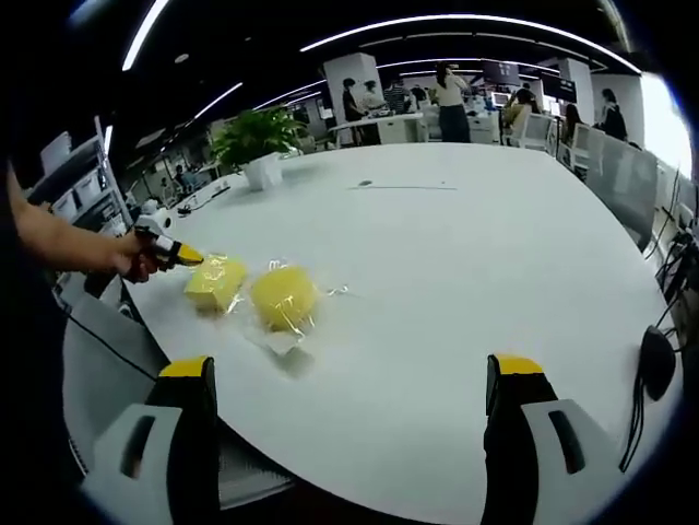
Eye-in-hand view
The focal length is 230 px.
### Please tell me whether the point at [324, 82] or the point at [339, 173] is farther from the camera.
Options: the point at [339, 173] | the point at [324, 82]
the point at [324, 82]

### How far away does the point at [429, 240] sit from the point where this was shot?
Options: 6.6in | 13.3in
13.3in

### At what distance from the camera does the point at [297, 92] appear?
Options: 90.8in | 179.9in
179.9in

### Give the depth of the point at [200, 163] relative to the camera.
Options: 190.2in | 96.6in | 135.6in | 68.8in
190.2in

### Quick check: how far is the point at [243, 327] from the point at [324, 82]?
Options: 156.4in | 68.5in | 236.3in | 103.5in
236.3in

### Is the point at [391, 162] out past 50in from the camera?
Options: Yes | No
No

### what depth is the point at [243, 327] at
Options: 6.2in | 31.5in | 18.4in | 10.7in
10.7in

